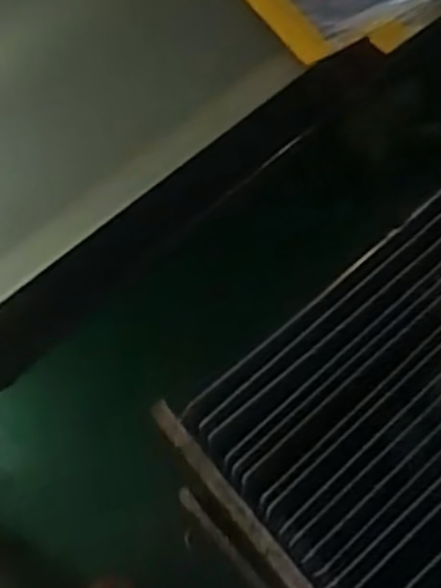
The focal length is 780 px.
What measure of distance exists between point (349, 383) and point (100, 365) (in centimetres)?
78.6

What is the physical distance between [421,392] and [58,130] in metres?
0.399

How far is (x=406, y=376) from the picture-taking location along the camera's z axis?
64.4cm

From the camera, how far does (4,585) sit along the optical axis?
118.9 centimetres

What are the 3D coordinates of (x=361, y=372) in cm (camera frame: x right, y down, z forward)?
(11.5, 6.3, 64.7)

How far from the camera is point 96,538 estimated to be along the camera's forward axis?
1.225m

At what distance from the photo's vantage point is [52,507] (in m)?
1.261

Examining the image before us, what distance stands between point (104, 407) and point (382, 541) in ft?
2.541

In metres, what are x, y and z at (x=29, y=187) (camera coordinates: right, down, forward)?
(-0.171, -0.096, 0.688)

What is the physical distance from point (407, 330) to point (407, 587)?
199mm

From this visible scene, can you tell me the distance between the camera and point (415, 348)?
654 mm

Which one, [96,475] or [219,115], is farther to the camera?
[96,475]

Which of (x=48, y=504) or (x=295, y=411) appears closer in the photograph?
(x=295, y=411)

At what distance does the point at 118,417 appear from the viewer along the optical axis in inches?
52.33

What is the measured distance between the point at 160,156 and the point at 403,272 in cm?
23.2

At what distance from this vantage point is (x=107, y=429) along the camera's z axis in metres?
1.322

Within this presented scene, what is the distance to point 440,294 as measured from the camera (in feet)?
2.196

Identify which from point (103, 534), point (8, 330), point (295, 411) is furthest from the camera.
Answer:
point (103, 534)

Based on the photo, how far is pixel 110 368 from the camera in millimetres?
1361

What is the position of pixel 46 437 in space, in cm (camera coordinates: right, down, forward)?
(-29.0, 23.7, 132.4)

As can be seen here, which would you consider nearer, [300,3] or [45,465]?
[300,3]

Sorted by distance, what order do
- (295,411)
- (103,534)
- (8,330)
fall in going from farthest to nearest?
(103,534) → (8,330) → (295,411)

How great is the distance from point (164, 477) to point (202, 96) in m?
0.738
